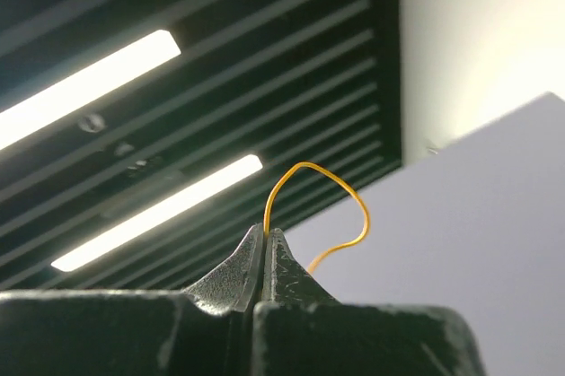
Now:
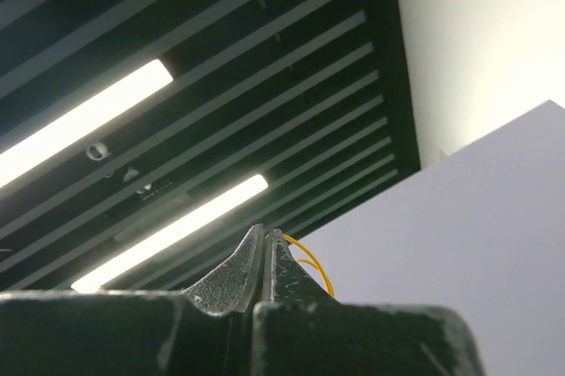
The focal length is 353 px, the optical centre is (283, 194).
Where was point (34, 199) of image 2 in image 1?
[20, 171]
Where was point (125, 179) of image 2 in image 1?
[118, 154]
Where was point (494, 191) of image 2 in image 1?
[503, 172]
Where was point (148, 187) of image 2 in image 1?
[142, 163]
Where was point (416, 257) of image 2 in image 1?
[433, 229]
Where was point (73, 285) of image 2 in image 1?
[55, 263]
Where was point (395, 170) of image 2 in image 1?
[381, 157]
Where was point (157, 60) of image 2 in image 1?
[163, 30]
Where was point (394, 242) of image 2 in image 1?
[412, 216]
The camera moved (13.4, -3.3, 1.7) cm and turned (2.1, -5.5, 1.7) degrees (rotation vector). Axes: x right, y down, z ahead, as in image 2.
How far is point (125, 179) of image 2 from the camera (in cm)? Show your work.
In image 1: (118, 154)
Lens distortion: small
Corrected for the turn = (118, 154) rotated by (-2.1, 5.5, -1.7) degrees = (157, 173)
Shift in x = 157 - 125 = 32 px
Pixels from centre = 157 - 283 = -126 px
Depth = (focal length * move right - pixels from centre * move ahead) / shift = (353 * 13.4 - (-126) * 1.7) / 32 = (4730.2 - (-214.2)) / 32 = 4944.4 / 32 = 154.5 cm
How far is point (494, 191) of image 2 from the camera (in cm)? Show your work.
In image 1: (503, 172)
Lens distortion: small
Corrected for the turn = (503, 172) rotated by (-2.1, 5.5, -1.7) degrees = (552, 176)
Shift in x = 552 - 494 = 58 px
Pixels from centre = 552 - 283 = 269 px
Depth = (focal length * move right - pixels from centre * move ahead) / shift = (353 * 13.4 - 269 * 1.7) / 58 = (4730.2 - 457.3) / 58 = 4272.9 / 58 = 73.7 cm
